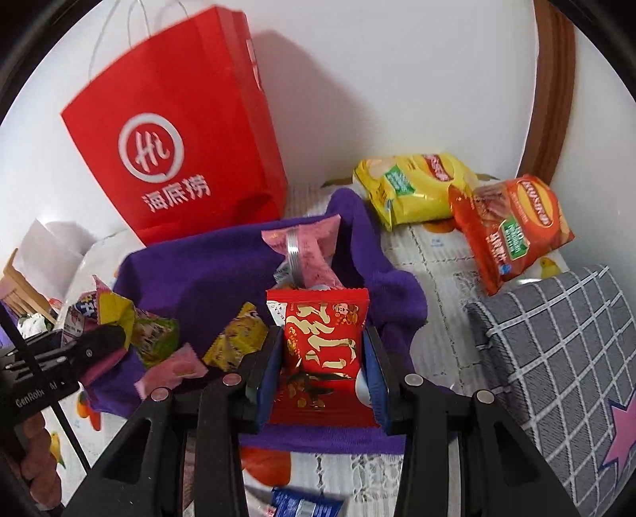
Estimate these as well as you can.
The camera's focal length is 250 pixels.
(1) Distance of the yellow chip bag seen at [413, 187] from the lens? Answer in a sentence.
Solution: The yellow chip bag seen at [413, 187] is at a depth of 0.251 m.
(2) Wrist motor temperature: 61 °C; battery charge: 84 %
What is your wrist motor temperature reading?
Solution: 61 °C
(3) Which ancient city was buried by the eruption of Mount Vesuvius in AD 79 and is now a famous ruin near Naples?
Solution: The city was Pompeii.
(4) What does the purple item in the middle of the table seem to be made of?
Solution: It seems to be made of soft fabric, like a towel.
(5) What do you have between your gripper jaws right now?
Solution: I have a shiny red packet with gold writing between my jaws.
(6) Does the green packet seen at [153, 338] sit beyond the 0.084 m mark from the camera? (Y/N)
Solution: Y
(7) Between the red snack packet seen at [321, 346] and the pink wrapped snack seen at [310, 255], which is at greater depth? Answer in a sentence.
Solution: Comparing how far the red snack packet seen at [321, 346] and the pink wrapped snack seen at [310, 255] are from the camera, the farther is the pink wrapped snack.
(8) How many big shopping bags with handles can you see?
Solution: Just one
